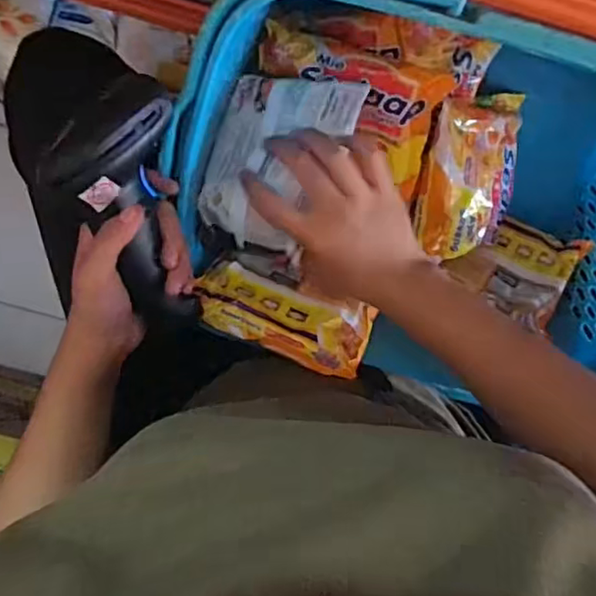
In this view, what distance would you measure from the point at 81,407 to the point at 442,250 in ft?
1.096

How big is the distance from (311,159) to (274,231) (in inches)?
2.39

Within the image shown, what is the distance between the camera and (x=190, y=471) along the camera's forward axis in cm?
25.8

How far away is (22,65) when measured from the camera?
0.539m

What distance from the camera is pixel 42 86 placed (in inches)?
22.03

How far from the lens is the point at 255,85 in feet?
1.514

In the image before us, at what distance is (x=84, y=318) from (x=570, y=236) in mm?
460

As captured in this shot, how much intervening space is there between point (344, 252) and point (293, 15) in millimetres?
218

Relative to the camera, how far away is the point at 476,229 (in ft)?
1.783

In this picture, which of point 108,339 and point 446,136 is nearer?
point 108,339

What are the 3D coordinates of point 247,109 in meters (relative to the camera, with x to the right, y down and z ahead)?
(-0.039, -0.145, 0.466)

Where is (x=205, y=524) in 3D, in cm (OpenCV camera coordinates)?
(-3.7, 9.2, 23.8)

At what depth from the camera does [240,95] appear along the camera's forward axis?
1.533 ft

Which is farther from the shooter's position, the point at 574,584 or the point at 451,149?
the point at 451,149

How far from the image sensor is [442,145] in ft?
1.641

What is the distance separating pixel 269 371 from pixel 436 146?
231 millimetres

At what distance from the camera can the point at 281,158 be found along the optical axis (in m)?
0.428

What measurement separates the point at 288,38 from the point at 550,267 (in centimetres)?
31.6

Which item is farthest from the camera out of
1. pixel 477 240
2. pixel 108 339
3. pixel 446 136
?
pixel 477 240

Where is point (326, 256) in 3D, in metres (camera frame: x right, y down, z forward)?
(0.020, -0.029, 0.429)

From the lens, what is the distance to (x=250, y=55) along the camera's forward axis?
0.481m

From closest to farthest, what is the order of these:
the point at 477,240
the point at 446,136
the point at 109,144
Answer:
1. the point at 109,144
2. the point at 446,136
3. the point at 477,240

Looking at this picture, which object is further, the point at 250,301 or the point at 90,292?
the point at 250,301
